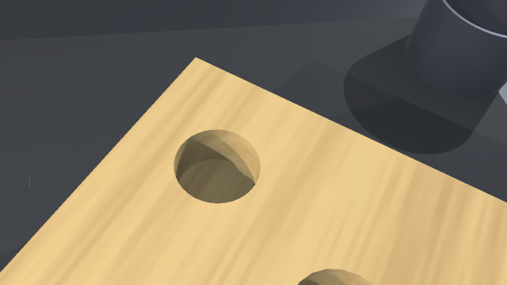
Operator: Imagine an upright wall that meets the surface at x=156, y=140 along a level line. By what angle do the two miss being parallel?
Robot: About 90 deg
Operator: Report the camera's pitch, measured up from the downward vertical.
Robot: About 35 deg
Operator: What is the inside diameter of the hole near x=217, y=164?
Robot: About 3.1 centimeters
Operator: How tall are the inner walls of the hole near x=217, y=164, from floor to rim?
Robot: About 2.1 centimeters
